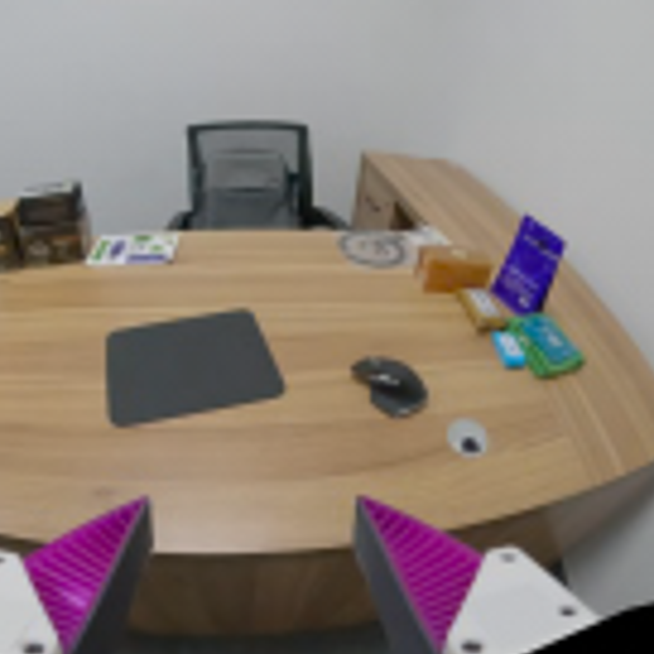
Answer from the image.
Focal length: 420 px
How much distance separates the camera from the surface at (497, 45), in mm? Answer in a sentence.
In camera coordinates, the surface at (497, 45) has a depth of 1285 mm.
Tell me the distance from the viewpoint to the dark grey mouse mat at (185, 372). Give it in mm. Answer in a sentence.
The distance between the lens and the dark grey mouse mat at (185, 372) is 602 mm.
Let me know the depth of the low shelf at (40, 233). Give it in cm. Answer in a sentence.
The range from the camera to the low shelf at (40, 233) is 72.8 cm.
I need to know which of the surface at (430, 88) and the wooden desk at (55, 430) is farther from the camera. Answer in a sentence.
For the surface at (430, 88) versus the wooden desk at (55, 430), the deeper object is the surface at (430, 88).
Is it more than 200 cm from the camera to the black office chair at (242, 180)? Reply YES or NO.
NO
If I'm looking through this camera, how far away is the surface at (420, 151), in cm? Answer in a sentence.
In this image, the depth of the surface at (420, 151) is roughly 204.0 cm.
